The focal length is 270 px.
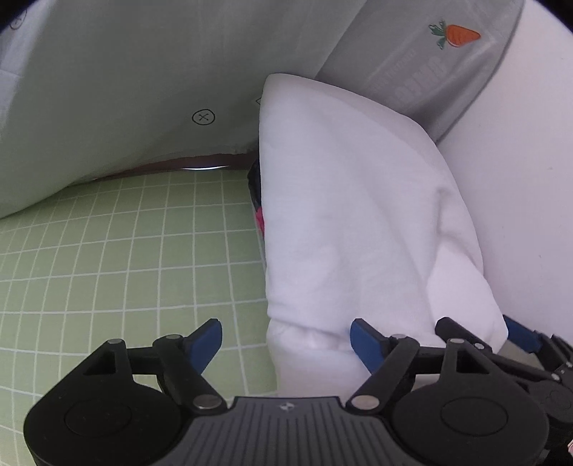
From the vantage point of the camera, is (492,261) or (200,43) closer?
(200,43)

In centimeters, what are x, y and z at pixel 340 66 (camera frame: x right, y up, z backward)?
(5.2, 19.2, -21.2)

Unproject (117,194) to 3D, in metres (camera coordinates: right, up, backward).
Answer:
(-0.236, 0.092, -0.311)

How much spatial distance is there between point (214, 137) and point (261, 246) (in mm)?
138

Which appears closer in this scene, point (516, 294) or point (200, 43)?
point (200, 43)

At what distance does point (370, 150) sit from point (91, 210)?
34.8 centimetres

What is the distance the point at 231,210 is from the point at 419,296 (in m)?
0.24

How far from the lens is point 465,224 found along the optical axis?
0.21 meters

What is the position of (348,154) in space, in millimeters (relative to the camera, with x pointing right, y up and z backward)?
(50, 87, -203)

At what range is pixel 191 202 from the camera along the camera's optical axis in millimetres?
325

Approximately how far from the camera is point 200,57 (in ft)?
0.61

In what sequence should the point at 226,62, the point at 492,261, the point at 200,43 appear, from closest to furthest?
1. the point at 200,43
2. the point at 226,62
3. the point at 492,261

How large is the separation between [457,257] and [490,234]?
11.5 centimetres

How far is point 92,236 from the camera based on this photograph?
10.50 inches

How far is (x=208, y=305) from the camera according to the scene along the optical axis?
25.0cm

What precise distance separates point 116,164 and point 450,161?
450 millimetres

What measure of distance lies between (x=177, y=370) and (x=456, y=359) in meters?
0.09

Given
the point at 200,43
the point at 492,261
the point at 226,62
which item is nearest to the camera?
the point at 200,43

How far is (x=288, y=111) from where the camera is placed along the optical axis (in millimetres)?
207

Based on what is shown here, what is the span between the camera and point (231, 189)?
350mm

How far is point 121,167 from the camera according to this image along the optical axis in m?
0.29

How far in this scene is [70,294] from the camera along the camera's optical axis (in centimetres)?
22.0

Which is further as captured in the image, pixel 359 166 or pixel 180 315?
pixel 180 315
